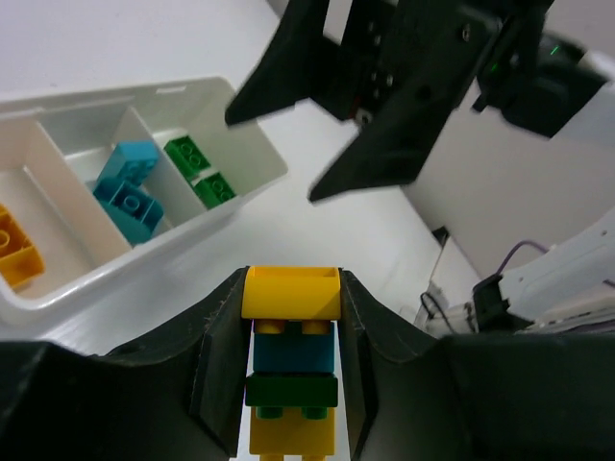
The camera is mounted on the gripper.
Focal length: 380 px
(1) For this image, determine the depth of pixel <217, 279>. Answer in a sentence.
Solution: From where the picture was taken, pixel <217, 279> is about 41.7 centimetres away.
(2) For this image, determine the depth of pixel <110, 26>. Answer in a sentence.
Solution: From where the picture was taken, pixel <110, 26> is about 47.1 centimetres away.
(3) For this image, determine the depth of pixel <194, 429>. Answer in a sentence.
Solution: From where the picture was taken, pixel <194, 429> is about 7.2 centimetres away.
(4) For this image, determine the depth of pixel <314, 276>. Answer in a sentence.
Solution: From where the picture was taken, pixel <314, 276> is about 12.5 centimetres away.
